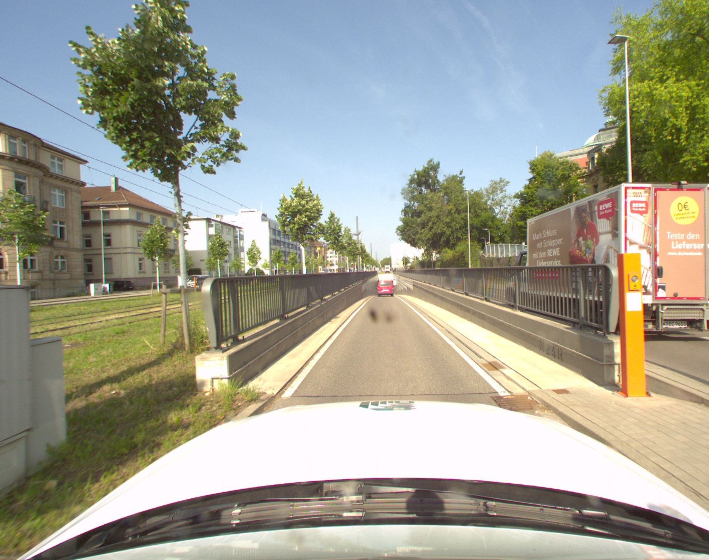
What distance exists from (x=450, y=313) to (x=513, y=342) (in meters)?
6.53

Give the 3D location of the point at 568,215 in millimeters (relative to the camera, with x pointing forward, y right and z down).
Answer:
(7589, 5147, -1535)

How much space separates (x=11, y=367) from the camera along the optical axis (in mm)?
2572

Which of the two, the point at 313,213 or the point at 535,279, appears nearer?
the point at 535,279

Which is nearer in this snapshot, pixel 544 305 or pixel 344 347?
pixel 544 305

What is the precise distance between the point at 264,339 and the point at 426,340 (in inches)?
151

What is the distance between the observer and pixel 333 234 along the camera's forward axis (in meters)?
26.0

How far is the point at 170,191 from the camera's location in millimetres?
6439

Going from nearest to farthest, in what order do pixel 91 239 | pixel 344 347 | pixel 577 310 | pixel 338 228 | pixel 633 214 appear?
1. pixel 577 310
2. pixel 633 214
3. pixel 344 347
4. pixel 338 228
5. pixel 91 239

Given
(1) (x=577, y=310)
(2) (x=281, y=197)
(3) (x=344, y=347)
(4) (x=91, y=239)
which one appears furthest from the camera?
(4) (x=91, y=239)

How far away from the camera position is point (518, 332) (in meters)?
6.81

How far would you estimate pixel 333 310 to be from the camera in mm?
13843

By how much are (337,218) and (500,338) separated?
66.2ft

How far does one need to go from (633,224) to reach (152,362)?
27.7 feet

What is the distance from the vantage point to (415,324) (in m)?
10.6

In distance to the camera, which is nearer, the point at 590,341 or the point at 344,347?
the point at 590,341

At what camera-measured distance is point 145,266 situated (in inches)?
2156

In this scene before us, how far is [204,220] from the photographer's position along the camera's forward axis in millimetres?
72015

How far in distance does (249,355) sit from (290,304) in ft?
10.8

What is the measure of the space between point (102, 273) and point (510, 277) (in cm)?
4760

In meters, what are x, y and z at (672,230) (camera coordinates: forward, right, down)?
(5.41, 5.59, -0.86)

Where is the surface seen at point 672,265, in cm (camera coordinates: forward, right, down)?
(547, 565, -25)

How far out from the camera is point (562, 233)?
25.9 ft
